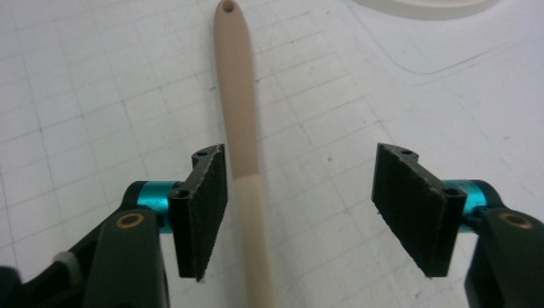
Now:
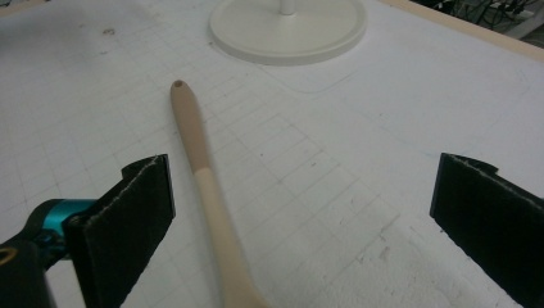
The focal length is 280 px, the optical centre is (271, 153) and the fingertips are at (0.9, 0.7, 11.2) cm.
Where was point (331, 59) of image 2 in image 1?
[455, 21]
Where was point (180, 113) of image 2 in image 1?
[225, 61]
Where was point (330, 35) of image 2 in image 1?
out of view
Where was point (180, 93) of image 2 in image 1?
[230, 24]
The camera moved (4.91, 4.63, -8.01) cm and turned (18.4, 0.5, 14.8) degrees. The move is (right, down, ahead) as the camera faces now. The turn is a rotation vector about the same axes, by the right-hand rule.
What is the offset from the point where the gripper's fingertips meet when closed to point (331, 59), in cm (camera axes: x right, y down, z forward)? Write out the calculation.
Same point in image 1: (455, 21)
Lens distortion: small
Corrected for the turn = (455, 21) rotated by (-18.4, -0.5, -14.8) degrees = (407, 83)
Disparity in x = 407 - 331 = 76 px
Pixels from centre = 407 - 271 = 136 px
Depth = (focal length * move right - pixels from centre * move ahead) / disparity = (280 * 4.91 - 136 * (-8.01)) / 76 = (1374.8 - (-1089.36)) / 76 = 2464.16 / 76 = 32.4 cm
Right of the camera = (x - centre x) * depth / focal length = (331 - 271) * 32.4 / 280 = 6.9 cm
Down from the camera = (y - centre y) * depth / focal length = (59 - 153) * 32.4 / 280 = -10.9 cm
Offset = (right, down, depth) - fingertips = (6.9, -10.9, 32.4) - (0.9, 0.7, 11.2) = (6.0, -11.6, 21.2) cm
Between the fingers? no
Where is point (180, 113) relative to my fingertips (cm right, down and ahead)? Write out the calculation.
Same point in image 1: (225, 61)
Lens distortion: small
Corrected for the turn = (225, 61) rotated by (-18.4, -0.5, -14.8) degrees = (215, 167)
Disparity in y = 167 - 113 = 54 px
Pixels from centre = 167 - 153 = 14 px
Depth = (focal length * move down - pixels from centre * move ahead) / disparity = (280 * 4.63 - 14 * (-8.01)) / 54 = (1296.4 - (-112.14)) / 54 = 1408.54 / 54 = 26.1 cm
Right of the camera = (x - centre x) * depth / focal length = (180 - 271) * 26.1 / 280 = -8.5 cm
Down from the camera = (y - centre y) * depth / focal length = (113 - 153) * 26.1 / 280 = -3.7 cm
Offset = (right, down, depth) - fingertips = (-8.5, -3.7, 26.1) - (0.9, 0.7, 11.2) = (-9.4, -4.4, 14.9) cm
Between the fingers? no
